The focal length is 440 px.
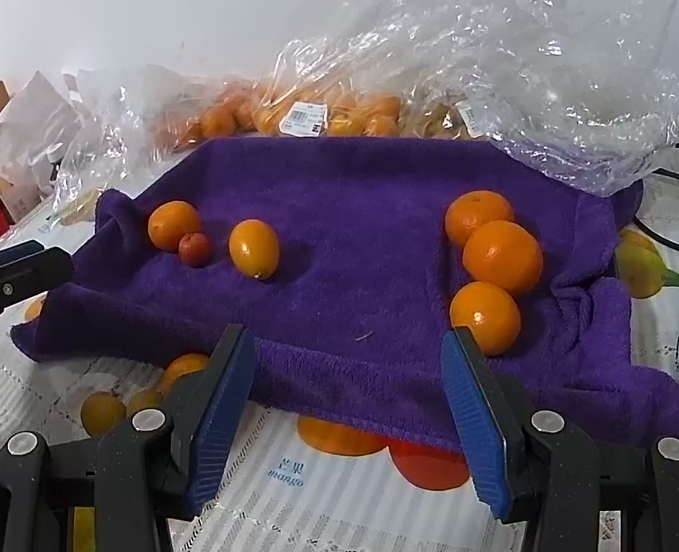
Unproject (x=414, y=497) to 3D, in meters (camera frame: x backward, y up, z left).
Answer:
(-0.162, -0.090, -0.030)

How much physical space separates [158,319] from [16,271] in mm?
77

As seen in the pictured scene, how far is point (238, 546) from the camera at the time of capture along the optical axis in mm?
154

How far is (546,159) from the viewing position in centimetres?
26.1

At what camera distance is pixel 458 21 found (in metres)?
0.34

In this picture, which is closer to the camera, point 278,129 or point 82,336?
point 82,336

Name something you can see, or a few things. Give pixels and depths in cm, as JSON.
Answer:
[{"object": "purple towel", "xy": [354, 309], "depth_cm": 24.2}, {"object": "small red fruit", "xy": [195, 248], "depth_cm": 28.9}, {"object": "oval orange fruit", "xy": [253, 248], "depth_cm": 26.3}]

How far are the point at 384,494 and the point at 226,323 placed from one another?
0.13 metres

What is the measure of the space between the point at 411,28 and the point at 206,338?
35.1cm

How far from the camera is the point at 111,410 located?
0.19m

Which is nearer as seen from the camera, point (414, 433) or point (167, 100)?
point (414, 433)

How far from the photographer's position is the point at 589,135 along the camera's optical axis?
10.20 inches

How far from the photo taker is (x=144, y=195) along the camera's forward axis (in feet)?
1.08

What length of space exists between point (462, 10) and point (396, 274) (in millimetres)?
265

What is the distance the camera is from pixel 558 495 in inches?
2.38

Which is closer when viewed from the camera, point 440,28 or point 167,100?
point 440,28

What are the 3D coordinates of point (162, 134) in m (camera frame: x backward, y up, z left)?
(-0.434, 0.149, 0.193)

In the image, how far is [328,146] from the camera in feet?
1.14
